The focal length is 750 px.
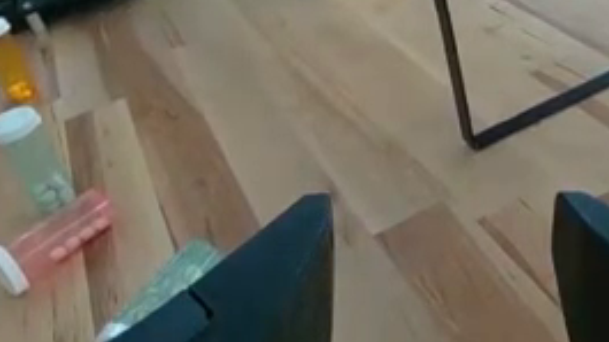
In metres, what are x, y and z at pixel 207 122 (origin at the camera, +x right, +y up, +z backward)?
(-0.060, 0.032, -0.484)

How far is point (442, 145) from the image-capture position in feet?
1.29

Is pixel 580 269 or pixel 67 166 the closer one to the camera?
pixel 580 269

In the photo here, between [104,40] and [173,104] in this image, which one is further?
[104,40]

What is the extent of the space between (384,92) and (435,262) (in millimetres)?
153

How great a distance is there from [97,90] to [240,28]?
117 mm

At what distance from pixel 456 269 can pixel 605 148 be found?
0.10 meters

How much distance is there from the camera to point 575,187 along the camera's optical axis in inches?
13.43

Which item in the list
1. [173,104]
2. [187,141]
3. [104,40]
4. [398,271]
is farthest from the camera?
[104,40]

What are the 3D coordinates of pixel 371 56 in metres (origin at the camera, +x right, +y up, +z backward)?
(0.046, 0.078, -0.495)

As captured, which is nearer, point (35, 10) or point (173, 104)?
point (173, 104)

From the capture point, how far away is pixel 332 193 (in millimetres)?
388

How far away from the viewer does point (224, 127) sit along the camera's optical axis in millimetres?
472

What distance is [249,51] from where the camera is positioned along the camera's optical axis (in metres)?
0.55

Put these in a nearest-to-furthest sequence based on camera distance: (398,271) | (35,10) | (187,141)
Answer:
(398,271) < (187,141) < (35,10)

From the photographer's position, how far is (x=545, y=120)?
387 millimetres

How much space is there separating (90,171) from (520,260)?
27.7 centimetres

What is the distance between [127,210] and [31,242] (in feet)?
0.17

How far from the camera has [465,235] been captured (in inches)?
13.29

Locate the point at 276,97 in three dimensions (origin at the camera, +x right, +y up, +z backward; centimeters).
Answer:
(-1.7, 4.9, -48.6)

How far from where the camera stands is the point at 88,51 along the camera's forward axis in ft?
2.08

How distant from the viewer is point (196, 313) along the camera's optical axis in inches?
2.84

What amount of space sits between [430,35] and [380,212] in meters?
0.18
